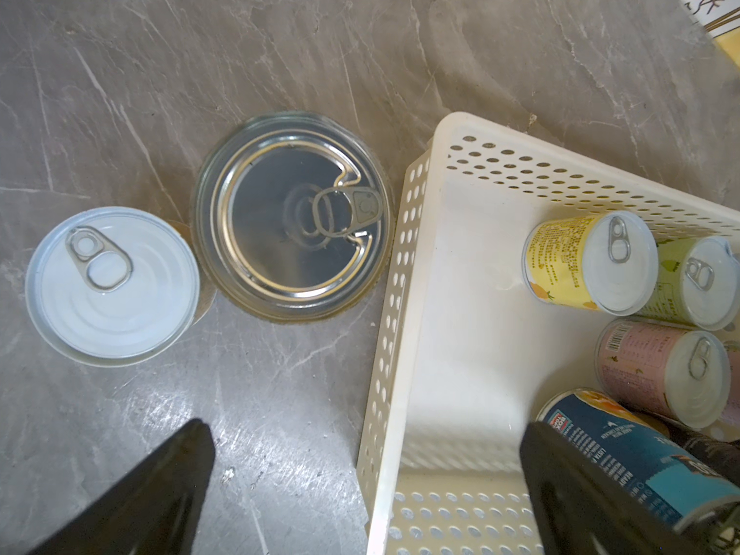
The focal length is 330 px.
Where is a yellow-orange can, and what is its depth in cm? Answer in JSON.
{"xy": [588, 257], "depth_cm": 24.5}
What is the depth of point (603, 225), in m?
0.249
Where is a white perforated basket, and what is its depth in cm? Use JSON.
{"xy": [481, 351], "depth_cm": 28.8}
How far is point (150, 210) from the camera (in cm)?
22.3
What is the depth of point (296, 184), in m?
0.142
